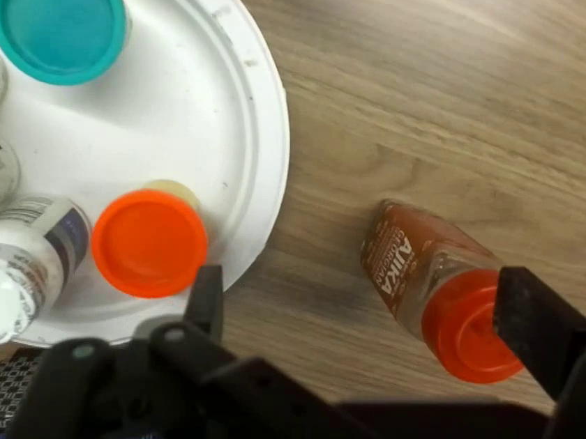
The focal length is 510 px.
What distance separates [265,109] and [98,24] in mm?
85

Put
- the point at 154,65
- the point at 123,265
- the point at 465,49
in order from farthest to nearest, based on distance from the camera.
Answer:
the point at 465,49 > the point at 154,65 > the point at 123,265

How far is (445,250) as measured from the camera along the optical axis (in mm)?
214

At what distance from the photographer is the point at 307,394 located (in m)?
0.090

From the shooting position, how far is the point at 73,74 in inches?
7.73

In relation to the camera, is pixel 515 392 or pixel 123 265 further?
pixel 515 392

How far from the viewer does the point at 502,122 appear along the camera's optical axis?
0.943 ft

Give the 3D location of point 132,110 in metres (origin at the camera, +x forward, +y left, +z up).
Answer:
(0.257, 0.082, 0.056)

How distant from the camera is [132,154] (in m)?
0.264

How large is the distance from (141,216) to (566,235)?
24.8cm

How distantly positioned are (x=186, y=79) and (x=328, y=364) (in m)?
0.191

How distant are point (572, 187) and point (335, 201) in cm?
13.8

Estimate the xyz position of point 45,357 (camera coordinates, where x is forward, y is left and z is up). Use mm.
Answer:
(104, 51, -29)

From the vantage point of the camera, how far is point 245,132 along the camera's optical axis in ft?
0.843

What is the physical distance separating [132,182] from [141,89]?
49mm

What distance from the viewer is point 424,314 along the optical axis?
0.199m

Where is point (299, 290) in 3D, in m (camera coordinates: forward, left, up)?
(0.303, -0.004, -0.042)

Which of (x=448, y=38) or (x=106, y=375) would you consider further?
(x=448, y=38)

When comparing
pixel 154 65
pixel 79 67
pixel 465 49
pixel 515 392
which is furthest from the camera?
pixel 515 392

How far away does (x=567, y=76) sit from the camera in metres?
0.284

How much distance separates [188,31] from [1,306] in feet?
0.489

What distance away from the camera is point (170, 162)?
268 mm

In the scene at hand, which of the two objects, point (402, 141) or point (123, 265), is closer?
point (123, 265)
